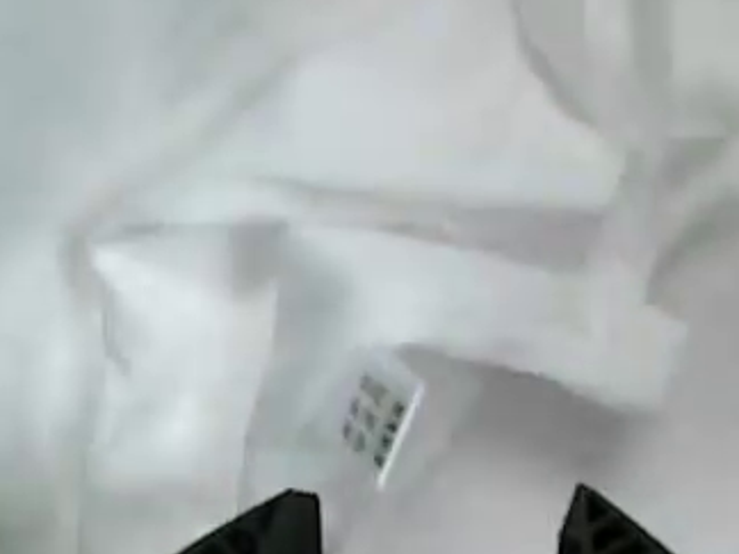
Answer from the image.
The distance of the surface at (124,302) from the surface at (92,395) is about two centimetres.
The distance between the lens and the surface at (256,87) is seventeen centimetres.
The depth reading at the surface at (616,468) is twenty centimetres.
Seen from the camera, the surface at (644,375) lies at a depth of nineteen centimetres.
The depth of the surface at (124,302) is nineteen centimetres.
